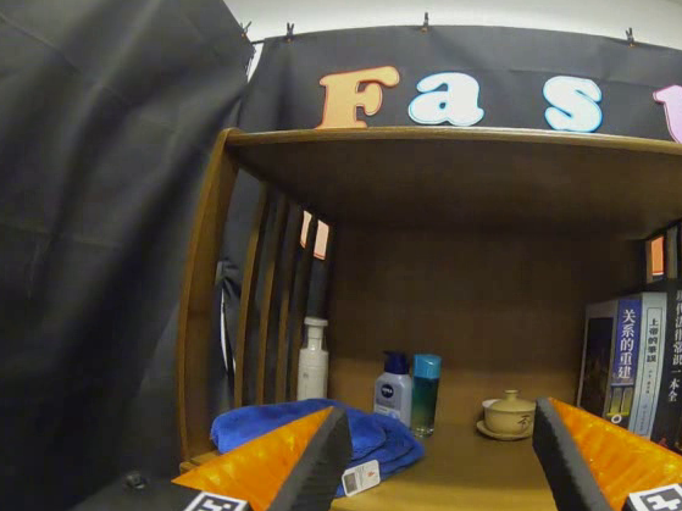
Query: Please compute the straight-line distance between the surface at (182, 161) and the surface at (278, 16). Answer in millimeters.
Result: 1249 mm
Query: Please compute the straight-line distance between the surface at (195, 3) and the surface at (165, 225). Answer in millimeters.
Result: 1022 mm
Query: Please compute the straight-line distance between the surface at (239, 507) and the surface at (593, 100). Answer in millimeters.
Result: 1541 mm
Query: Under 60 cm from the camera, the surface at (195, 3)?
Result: no
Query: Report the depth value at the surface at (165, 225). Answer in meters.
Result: 1.184 m
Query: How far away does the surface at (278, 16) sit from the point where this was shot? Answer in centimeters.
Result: 181.8 cm
